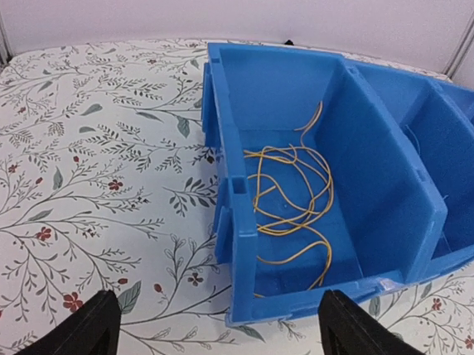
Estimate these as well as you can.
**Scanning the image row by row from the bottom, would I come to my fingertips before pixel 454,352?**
No.

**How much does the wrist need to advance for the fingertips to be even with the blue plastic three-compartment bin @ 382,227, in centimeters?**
Estimated 10.6 cm.

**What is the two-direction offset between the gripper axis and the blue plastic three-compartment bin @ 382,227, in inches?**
Aligning the claw with the blue plastic three-compartment bin @ 382,227 in the gripper's frame takes 5.5 in right and 2.0 in down.

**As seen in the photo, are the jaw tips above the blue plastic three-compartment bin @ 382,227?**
No.

